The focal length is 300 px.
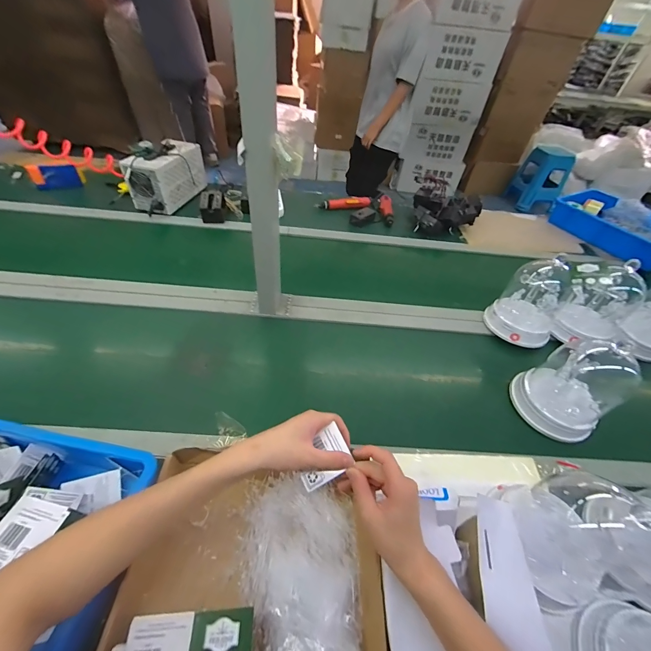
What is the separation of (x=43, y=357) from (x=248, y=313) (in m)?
1.142

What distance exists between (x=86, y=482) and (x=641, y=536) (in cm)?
72.0

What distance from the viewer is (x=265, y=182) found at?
0.527 m

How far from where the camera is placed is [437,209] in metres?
1.050

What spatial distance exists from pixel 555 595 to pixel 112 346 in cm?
157.5

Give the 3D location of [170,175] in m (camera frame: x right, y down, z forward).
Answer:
(-0.505, -0.489, 0.970)

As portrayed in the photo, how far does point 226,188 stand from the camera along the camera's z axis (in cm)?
115.0

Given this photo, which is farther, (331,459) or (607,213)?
(607,213)

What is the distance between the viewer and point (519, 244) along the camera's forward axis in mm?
1045

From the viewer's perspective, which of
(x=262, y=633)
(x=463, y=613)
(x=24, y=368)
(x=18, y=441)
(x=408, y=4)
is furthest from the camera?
(x=408, y=4)

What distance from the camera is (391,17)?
4.749 feet

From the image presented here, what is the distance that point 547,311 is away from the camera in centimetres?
71.0

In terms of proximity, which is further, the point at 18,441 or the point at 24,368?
the point at 24,368

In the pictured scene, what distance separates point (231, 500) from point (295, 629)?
0.556 feet

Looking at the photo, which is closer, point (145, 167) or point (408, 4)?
point (145, 167)

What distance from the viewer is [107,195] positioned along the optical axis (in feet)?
3.811

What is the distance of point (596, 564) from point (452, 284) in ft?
2.985

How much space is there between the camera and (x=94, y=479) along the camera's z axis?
0.434 meters

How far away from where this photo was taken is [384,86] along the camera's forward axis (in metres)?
1.565

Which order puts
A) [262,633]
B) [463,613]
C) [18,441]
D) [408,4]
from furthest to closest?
[408,4] > [18,441] > [262,633] > [463,613]

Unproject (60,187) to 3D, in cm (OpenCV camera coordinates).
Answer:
(-97.7, -51.1, 110.1)

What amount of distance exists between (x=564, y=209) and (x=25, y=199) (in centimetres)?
203.4

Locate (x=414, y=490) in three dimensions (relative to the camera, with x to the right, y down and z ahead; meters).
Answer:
(0.101, 0.186, 0.337)
